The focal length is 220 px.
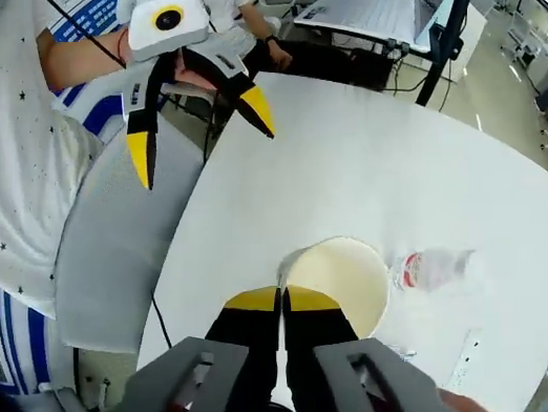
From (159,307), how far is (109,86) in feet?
4.568

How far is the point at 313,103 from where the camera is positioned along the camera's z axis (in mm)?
411

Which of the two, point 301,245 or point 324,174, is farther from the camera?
point 324,174

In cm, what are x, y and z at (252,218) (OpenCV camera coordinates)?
(-3.4, 1.9, 35.5)

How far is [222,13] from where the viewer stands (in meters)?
0.591

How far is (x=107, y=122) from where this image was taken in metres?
1.054

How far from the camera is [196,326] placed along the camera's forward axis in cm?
31.0

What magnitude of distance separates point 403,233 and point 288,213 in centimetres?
19.3

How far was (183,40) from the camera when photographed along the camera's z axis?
148 millimetres

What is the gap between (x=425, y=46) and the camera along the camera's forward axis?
0.244 meters

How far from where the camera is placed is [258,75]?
460 millimetres

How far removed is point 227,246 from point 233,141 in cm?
19.7

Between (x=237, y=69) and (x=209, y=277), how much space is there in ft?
0.975

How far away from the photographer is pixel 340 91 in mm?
413

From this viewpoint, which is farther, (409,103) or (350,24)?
(409,103)

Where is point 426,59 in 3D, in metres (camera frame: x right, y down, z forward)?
(0.281, -0.260, 0.264)

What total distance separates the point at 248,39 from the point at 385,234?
3.001 ft

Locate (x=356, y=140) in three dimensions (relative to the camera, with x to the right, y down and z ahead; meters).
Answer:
(0.151, -0.118, 0.373)

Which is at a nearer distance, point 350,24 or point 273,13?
point 350,24

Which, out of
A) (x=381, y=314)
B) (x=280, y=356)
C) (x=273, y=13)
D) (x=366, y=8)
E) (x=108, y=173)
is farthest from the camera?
(x=273, y=13)

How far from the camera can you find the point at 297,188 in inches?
14.19

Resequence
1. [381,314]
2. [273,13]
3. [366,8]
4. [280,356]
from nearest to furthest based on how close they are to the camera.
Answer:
[381,314], [280,356], [366,8], [273,13]

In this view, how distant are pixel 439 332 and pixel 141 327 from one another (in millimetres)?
532
